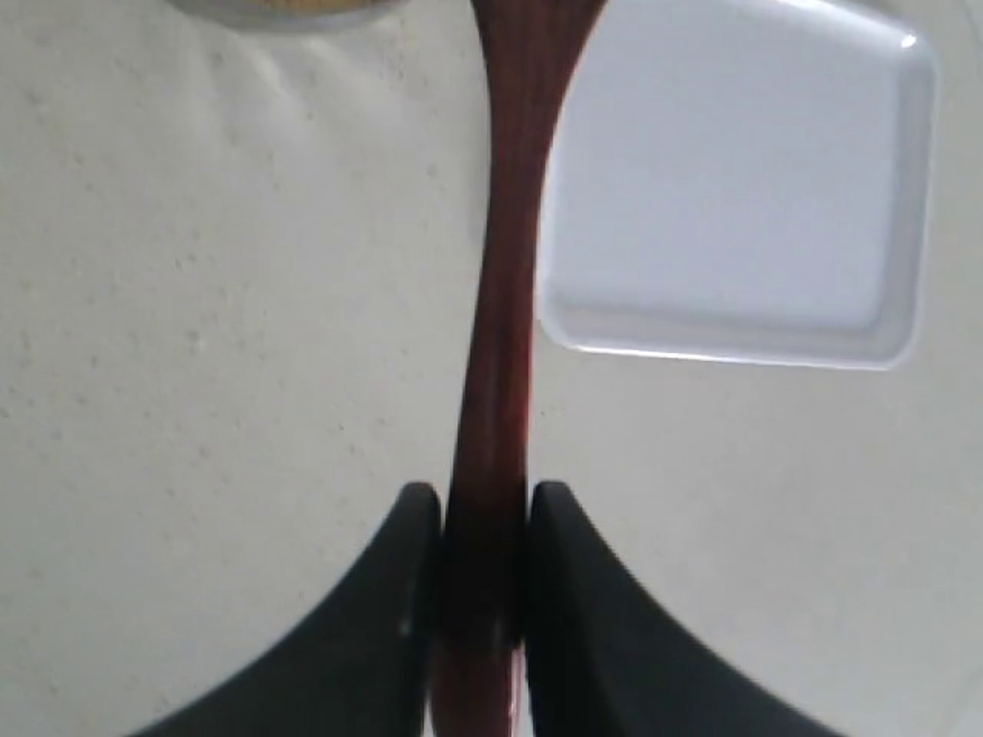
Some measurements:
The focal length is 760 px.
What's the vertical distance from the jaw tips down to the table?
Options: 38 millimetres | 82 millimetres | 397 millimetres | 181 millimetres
181 millimetres

